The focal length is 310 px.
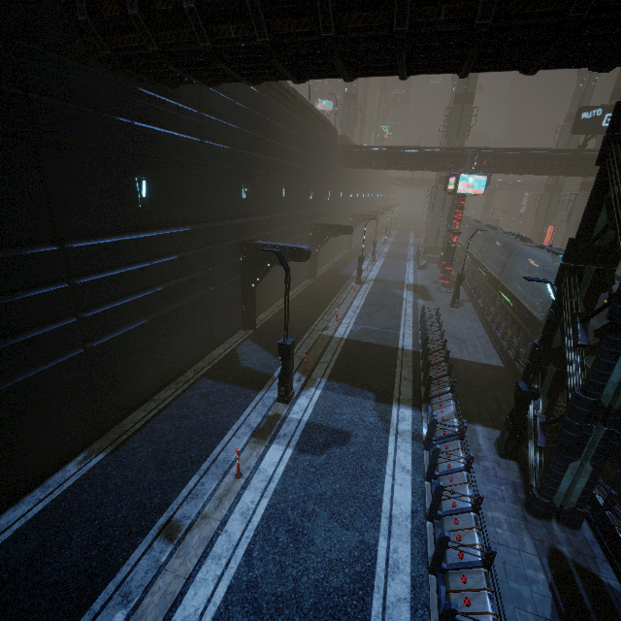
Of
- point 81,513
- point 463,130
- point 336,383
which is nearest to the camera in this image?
point 81,513

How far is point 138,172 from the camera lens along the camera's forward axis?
9633mm

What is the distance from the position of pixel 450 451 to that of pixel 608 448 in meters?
3.52

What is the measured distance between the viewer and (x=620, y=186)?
257 inches

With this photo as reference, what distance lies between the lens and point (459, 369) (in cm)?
1466

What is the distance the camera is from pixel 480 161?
3008 cm

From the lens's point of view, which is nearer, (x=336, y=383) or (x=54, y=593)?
(x=54, y=593)

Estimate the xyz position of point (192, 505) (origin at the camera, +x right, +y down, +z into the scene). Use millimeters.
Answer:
(-2951, 4871, 7773)

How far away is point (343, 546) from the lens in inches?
277

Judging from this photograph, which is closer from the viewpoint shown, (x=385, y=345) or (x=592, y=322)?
(x=592, y=322)

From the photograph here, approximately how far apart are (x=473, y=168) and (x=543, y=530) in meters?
32.8

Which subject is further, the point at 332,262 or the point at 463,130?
the point at 463,130

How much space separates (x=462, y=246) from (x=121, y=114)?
40243 mm

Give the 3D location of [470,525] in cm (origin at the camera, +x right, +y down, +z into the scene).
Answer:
(357, 481, 695)

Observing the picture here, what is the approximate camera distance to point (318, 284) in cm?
2669

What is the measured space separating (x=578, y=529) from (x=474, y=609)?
13.9ft

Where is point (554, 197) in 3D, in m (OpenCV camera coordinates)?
(35.98, -16.67, 45.78)

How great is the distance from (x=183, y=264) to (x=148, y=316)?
7.99ft

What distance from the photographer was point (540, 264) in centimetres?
1700

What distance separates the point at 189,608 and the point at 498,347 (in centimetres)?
1654

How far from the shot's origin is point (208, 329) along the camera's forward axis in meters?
14.6

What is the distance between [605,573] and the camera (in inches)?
268

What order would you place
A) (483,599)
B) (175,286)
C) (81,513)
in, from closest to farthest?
(483,599)
(81,513)
(175,286)
